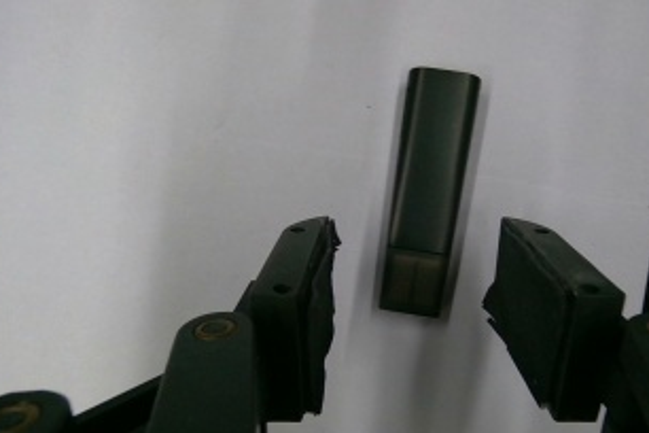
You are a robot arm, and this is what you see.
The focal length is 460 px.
Prompt: What size is the small black bar along its longest edge?
Response: In real life, the small black bar is about 0.061 metres long.

Prompt: The small black bar less wide than 0.034 metres?
Response: yes

